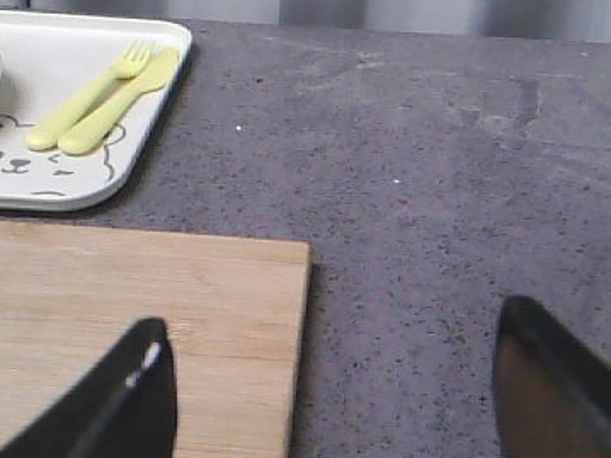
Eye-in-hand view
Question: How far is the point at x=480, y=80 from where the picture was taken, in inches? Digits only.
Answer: 25.0

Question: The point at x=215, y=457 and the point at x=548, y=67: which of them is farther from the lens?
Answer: point at x=548, y=67

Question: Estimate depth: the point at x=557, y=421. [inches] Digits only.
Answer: 3.5

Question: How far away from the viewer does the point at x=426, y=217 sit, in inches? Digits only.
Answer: 18.9

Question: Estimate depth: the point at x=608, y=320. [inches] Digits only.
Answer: 16.2

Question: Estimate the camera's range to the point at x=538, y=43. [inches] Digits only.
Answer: 27.4

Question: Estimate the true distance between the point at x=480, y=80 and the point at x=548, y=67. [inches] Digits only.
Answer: 2.6

